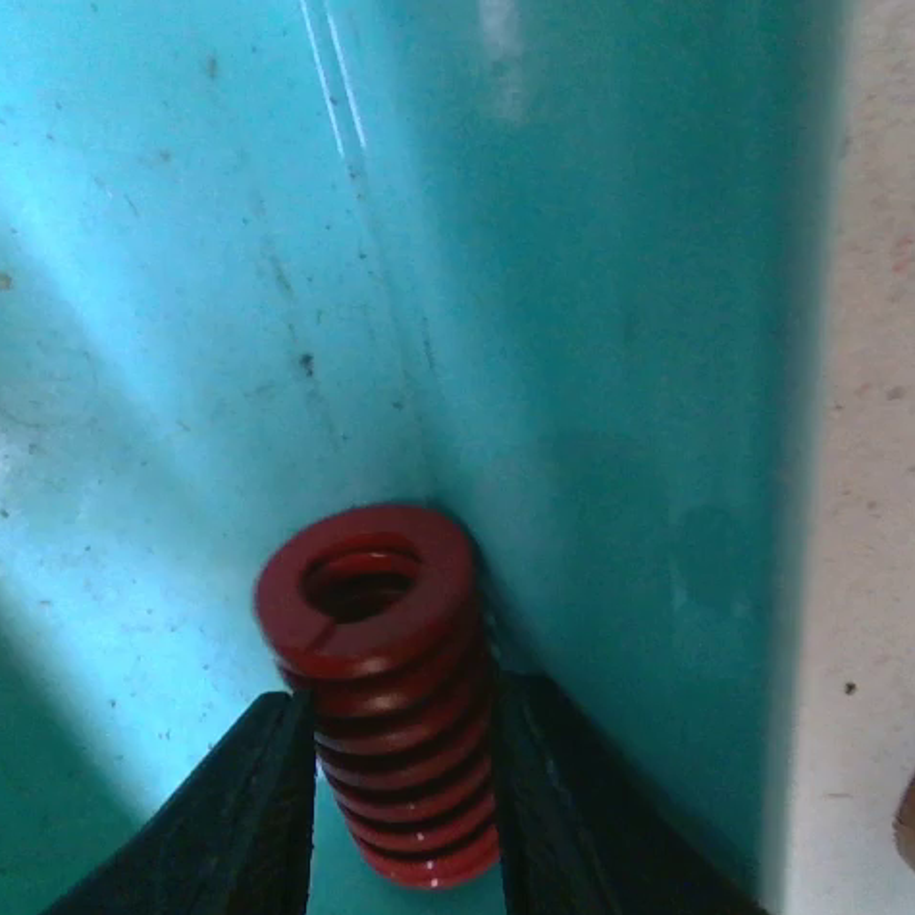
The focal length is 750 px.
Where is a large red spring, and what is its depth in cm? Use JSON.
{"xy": [397, 707], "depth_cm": 9.1}
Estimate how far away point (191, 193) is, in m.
0.086
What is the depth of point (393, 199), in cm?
9.3
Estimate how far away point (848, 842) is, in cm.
20.2
